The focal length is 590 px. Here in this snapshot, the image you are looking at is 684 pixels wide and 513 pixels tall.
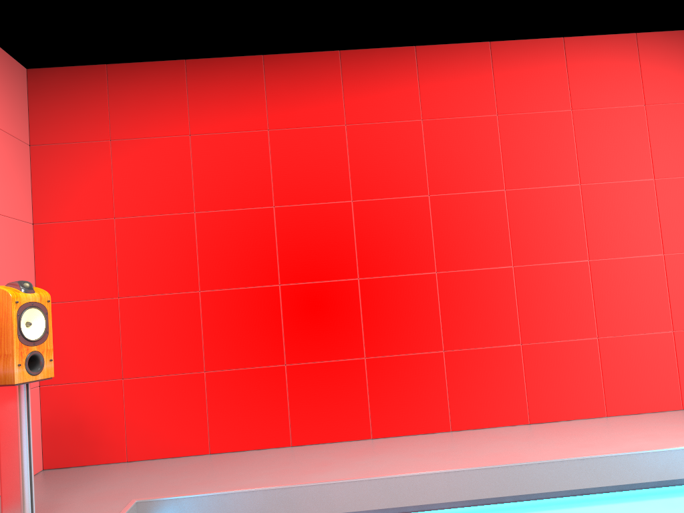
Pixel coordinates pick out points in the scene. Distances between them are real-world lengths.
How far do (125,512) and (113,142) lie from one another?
87.4 inches

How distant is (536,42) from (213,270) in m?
2.59

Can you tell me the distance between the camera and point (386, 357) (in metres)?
3.72

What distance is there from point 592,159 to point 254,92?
7.37 ft

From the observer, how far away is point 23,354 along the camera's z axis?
237cm

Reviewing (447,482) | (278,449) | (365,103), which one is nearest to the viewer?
(447,482)

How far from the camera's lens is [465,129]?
12.7 feet

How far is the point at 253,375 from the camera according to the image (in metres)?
3.68

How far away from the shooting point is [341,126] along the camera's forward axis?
3831 millimetres

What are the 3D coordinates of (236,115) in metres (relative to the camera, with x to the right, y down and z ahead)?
(-0.68, -0.91, 3.81)

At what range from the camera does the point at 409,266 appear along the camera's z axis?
12.4ft

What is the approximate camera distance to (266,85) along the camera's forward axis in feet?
12.6

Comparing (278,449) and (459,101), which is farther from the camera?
(459,101)

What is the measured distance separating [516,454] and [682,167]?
2.27m

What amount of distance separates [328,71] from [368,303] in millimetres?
1530

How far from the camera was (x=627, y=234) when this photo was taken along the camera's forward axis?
3.86 meters

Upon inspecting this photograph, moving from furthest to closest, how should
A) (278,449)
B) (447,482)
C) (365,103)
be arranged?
(365,103) → (278,449) → (447,482)

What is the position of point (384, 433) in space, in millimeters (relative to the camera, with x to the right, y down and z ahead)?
(264, 1103, 3683)

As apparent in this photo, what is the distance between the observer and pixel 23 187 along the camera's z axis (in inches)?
142

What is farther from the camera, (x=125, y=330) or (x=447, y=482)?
(x=125, y=330)

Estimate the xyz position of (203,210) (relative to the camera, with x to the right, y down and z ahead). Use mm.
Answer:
(-876, -289, 3745)

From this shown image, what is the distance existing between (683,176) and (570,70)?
3.34 ft

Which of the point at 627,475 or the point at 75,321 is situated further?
the point at 75,321
